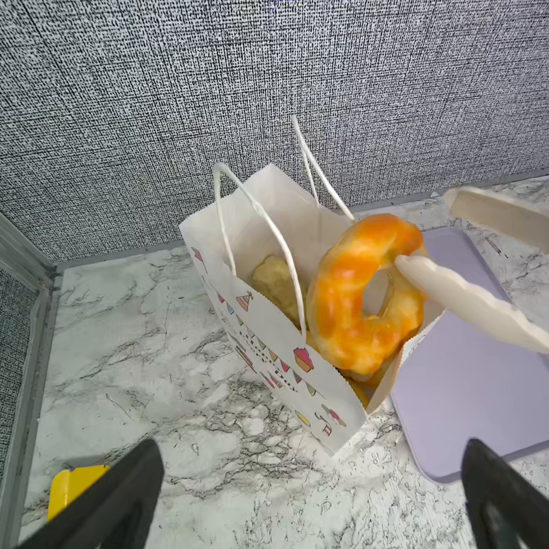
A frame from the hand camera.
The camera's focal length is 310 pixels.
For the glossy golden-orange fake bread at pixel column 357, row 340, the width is 9 cm.
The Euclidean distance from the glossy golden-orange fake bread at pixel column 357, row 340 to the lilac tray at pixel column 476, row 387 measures 38 cm.
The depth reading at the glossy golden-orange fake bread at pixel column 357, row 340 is 18 cm.
